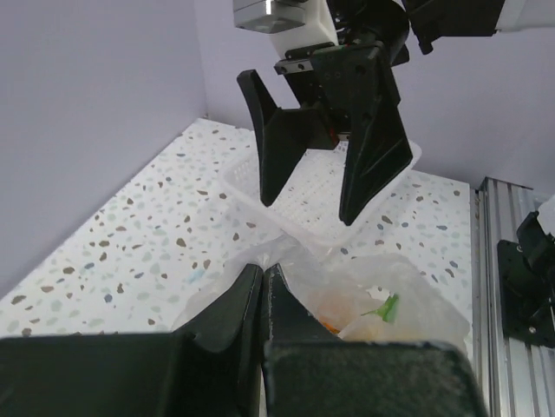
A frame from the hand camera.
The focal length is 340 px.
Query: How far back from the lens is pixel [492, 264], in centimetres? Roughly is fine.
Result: 61
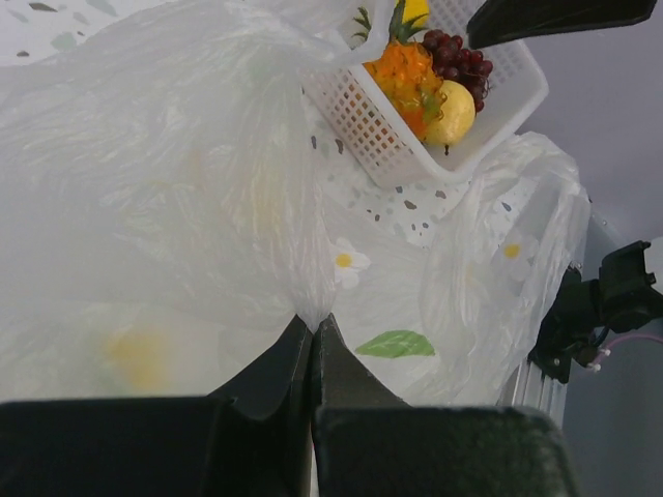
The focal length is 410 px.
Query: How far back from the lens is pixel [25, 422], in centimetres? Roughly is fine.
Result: 3
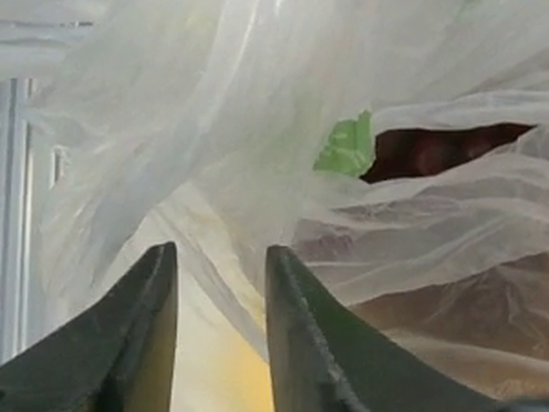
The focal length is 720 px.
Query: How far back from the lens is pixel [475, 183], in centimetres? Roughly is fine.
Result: 20
